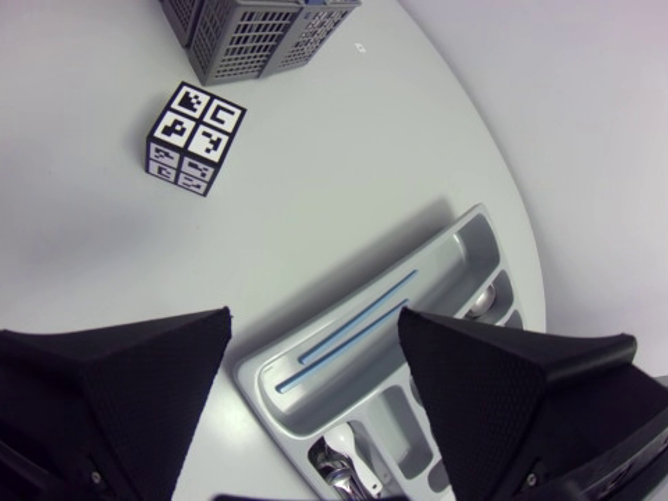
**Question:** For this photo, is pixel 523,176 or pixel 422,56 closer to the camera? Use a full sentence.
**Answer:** Of the two, pixel 523,176 and pixel 422,56, the one nearest the camera is pixel 422,56.

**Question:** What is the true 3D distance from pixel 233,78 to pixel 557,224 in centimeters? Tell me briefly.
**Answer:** Straight-line distance, pixel 233,78 to pixel 557,224: 69.6 centimeters.

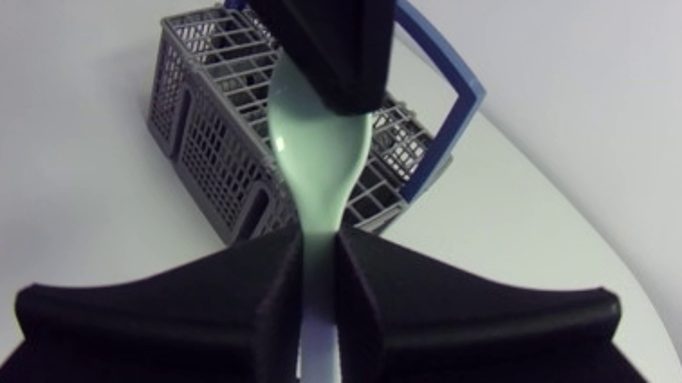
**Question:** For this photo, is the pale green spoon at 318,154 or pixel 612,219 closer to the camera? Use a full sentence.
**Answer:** Of the two, the pale green spoon at 318,154 and pixel 612,219, the one nearest the camera is the pale green spoon at 318,154.

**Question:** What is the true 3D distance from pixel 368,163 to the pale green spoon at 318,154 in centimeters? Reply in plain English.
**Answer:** Straight-line distance, pixel 368,163 to the pale green spoon at 318,154: 17.8 centimeters.

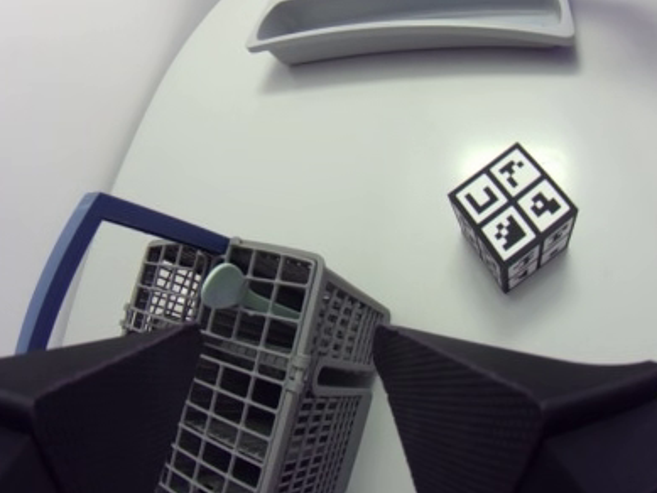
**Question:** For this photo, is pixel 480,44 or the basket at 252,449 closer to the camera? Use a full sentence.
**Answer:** Of the two, pixel 480,44 and the basket at 252,449, the one nearest the camera is the basket at 252,449.

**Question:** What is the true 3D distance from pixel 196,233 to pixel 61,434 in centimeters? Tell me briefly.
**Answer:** Straight-line distance, pixel 196,233 to pixel 61,434: 15.6 centimeters.

